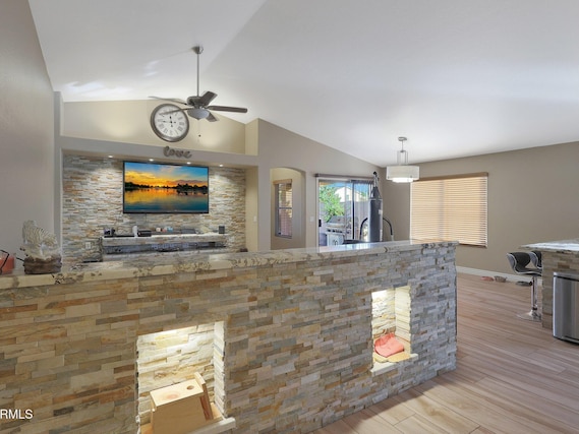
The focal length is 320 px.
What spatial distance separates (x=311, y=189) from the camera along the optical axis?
25.0 feet

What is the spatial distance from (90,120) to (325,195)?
18.3ft

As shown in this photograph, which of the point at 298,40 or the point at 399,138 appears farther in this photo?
the point at 399,138

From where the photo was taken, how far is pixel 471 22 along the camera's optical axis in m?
3.12

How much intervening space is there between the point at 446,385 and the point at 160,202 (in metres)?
5.71

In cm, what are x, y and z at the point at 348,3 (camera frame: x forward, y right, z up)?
(315, 58, 209)

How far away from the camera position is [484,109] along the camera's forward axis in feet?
15.9

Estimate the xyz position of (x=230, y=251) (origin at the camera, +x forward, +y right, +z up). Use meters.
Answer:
(7.00, -1.30, -0.76)

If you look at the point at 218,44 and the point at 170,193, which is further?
the point at 170,193

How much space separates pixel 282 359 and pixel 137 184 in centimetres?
536

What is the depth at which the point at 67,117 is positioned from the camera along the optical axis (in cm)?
560

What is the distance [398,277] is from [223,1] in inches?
124

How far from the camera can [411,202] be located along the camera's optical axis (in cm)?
834

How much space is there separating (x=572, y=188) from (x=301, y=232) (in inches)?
202

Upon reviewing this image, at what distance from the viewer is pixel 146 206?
633 cm

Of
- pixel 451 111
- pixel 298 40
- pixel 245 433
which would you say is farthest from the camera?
pixel 451 111

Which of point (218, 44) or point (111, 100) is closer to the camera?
point (218, 44)

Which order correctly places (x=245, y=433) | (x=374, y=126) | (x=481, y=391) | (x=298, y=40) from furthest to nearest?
(x=374, y=126) > (x=298, y=40) > (x=481, y=391) > (x=245, y=433)

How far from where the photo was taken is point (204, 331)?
1969mm

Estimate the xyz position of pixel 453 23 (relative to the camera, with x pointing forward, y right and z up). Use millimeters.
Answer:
(3171, 1604, 1895)

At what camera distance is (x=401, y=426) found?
220 cm

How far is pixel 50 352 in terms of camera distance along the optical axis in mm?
1394

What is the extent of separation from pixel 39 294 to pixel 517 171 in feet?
24.9
